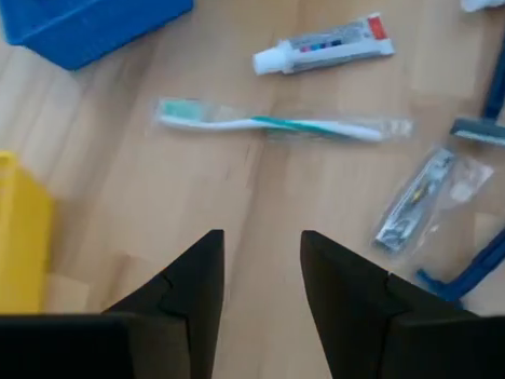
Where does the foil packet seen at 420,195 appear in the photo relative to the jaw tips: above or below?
above
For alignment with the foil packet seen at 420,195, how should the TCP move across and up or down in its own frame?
10.9cm to the right, 2.5cm down
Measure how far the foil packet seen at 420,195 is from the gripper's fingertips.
15.6cm
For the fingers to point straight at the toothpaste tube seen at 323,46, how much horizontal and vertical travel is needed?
5.3cm to the right, 6.5cm up
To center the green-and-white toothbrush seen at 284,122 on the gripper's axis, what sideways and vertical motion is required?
2.5cm to the right, 1.5cm up
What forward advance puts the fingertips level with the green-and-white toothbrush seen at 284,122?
15.0cm
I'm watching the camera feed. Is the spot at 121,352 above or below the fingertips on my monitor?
below
